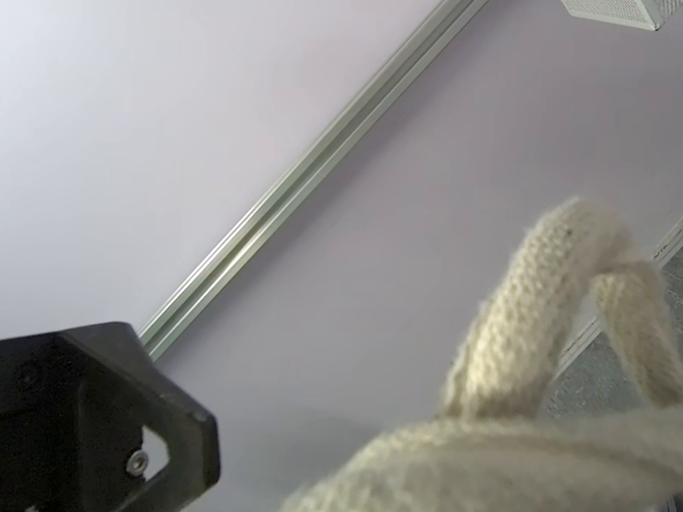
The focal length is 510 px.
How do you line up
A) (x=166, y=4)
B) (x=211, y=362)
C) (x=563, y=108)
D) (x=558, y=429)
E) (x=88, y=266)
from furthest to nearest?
1. (x=211, y=362)
2. (x=88, y=266)
3. (x=563, y=108)
4. (x=166, y=4)
5. (x=558, y=429)

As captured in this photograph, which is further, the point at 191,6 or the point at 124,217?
the point at 124,217

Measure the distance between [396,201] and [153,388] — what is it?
1.443 feet

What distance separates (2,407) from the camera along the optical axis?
0.178 m

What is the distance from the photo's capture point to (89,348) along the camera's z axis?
0.583 feet

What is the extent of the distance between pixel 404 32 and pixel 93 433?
430 mm

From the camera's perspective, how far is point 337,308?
620mm

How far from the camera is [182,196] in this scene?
21.90 inches

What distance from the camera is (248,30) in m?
0.495

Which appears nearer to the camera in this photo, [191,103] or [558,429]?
[558,429]

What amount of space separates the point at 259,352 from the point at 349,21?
1.175ft

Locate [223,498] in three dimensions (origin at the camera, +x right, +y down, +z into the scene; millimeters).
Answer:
(-133, 274, 723)

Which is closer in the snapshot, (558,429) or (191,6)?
(558,429)

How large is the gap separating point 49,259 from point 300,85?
11.36 inches

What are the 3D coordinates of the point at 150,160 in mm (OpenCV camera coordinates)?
(-176, -90, 541)

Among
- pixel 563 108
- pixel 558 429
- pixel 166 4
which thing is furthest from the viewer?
pixel 563 108

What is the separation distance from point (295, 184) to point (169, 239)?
0.137 m

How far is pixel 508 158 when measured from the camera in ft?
1.822

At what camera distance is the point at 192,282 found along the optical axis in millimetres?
580

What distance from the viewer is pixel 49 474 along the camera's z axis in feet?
0.625

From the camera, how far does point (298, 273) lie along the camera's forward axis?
600 mm

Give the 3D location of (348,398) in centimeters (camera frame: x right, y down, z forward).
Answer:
(1.6, 16.1, 67.2)

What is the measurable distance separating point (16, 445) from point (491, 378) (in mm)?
158
